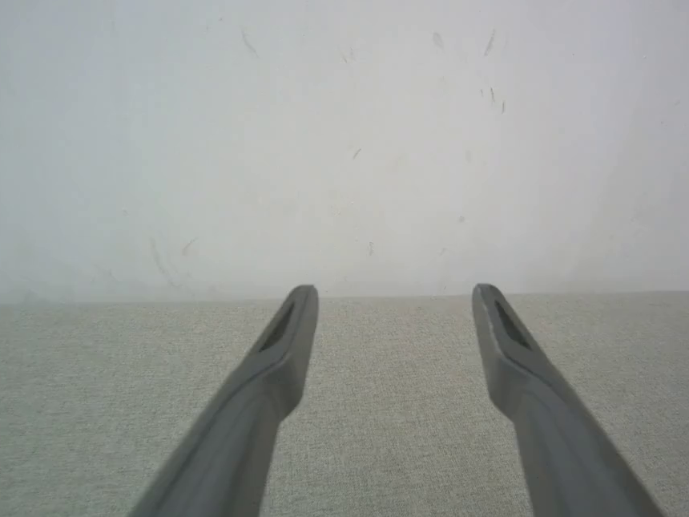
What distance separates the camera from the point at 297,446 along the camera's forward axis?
0.25m

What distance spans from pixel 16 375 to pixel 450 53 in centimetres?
48.7

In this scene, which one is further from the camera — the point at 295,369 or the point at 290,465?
the point at 290,465

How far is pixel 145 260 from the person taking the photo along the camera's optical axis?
1.715ft

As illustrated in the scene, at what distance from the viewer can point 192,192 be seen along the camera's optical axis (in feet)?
1.59

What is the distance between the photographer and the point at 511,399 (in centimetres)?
7.3

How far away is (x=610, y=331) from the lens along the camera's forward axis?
0.35 m

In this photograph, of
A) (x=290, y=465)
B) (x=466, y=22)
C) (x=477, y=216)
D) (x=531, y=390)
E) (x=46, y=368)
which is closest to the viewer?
(x=531, y=390)

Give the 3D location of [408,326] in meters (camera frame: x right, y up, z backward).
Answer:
(0.058, -0.063, -0.361)

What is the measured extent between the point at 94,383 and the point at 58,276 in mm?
285

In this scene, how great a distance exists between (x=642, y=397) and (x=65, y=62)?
59.4cm

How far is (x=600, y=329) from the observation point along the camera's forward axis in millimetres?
356

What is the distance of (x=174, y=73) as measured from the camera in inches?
16.58

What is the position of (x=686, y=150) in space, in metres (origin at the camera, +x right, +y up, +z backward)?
(0.518, 0.164, -0.516)

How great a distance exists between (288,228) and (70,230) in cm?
24.2

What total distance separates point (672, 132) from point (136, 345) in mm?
710

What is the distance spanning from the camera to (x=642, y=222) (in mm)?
571

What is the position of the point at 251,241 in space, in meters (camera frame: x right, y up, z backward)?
(-0.116, 0.021, -0.522)

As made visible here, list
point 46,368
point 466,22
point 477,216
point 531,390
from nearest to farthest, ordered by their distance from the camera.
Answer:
point 531,390
point 46,368
point 466,22
point 477,216

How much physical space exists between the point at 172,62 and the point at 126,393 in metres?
0.32

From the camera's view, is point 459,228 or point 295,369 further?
point 459,228

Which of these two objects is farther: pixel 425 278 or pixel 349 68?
pixel 425 278

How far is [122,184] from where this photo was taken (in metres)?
0.47
